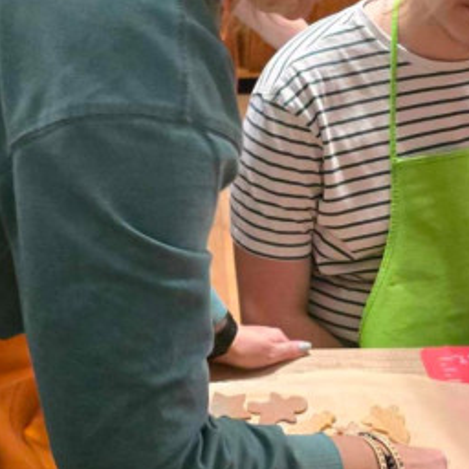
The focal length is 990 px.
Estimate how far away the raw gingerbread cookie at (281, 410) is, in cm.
108.1
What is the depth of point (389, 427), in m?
1.061
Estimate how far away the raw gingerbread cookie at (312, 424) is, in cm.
106.1
